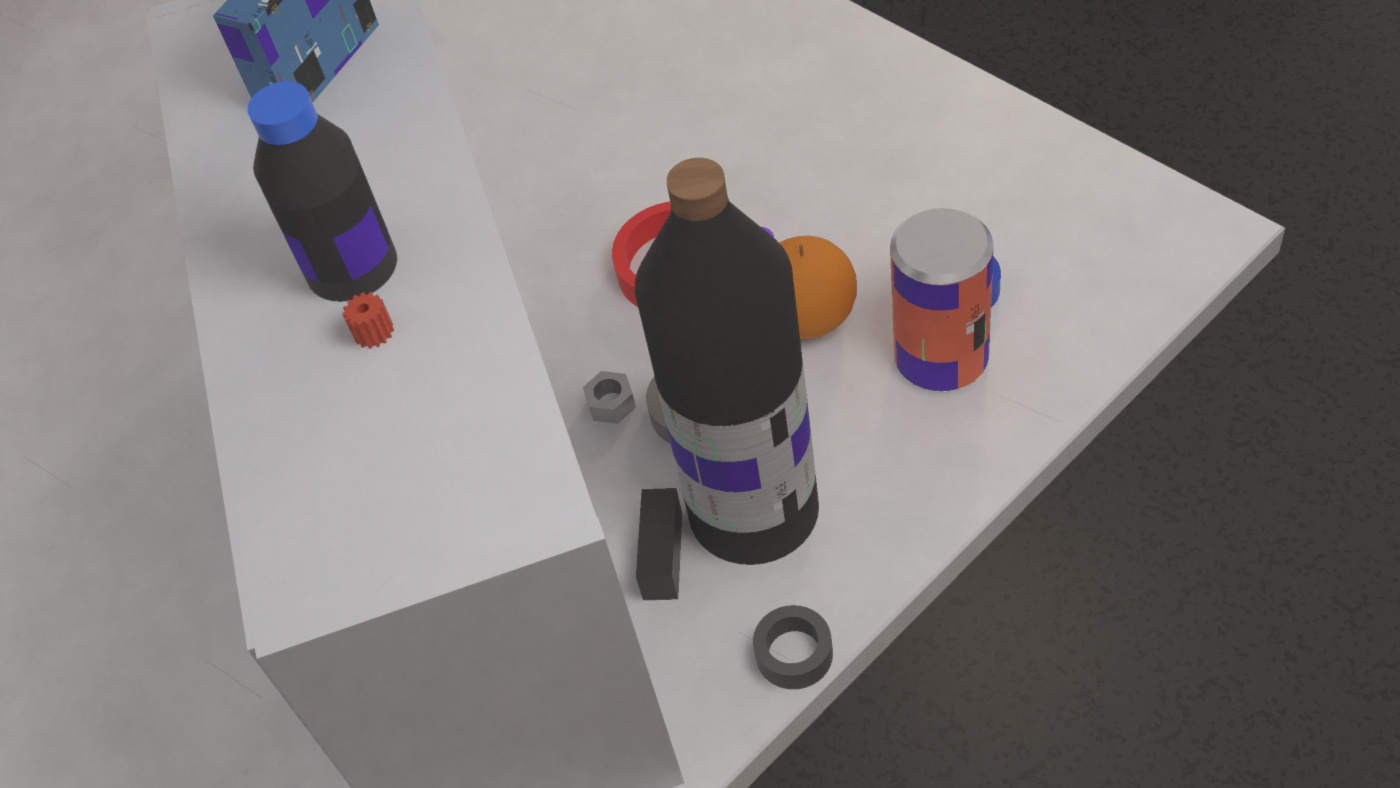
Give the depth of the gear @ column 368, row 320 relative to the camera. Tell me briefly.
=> I'd estimate 78.1cm.
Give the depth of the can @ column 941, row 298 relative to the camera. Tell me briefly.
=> I'd estimate 99.4cm.
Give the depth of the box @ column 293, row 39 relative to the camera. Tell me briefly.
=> I'd estimate 88.5cm.
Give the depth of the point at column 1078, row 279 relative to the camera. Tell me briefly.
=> I'd estimate 112.3cm.
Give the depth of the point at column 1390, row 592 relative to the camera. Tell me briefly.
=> I'd estimate 179.0cm.
